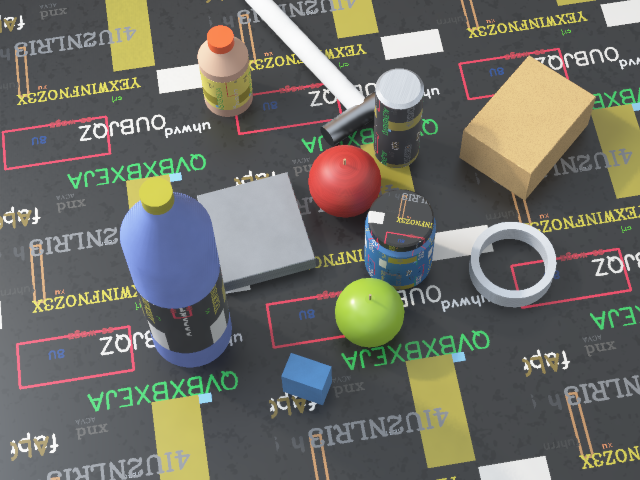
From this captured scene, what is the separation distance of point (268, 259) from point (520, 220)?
292 mm

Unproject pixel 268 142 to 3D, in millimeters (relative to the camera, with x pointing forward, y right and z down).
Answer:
(1591, -61, -115)

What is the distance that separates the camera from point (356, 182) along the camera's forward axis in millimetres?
1484

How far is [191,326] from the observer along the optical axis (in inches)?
53.89

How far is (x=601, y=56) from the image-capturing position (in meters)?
1.64

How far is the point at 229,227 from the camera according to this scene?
4.967 ft

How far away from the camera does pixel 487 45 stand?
164.8cm

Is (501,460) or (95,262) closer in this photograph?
(501,460)

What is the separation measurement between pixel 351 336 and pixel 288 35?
409 millimetres

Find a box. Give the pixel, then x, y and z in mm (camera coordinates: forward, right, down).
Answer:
(526, 127), at (1521, 233, -127)

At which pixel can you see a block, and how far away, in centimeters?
(306, 379), 140.6 centimeters

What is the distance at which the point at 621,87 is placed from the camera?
161.6 cm

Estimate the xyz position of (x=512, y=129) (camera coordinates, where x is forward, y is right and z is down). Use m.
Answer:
(1.520, 0.217, -0.124)

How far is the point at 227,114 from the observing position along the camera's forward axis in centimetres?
160.4

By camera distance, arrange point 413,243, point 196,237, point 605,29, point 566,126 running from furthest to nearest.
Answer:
point 605,29
point 566,126
point 413,243
point 196,237

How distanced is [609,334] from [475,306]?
0.486 ft

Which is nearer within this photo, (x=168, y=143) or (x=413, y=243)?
(x=413, y=243)

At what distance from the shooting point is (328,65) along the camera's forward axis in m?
1.61

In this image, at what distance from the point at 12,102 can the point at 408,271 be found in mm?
533
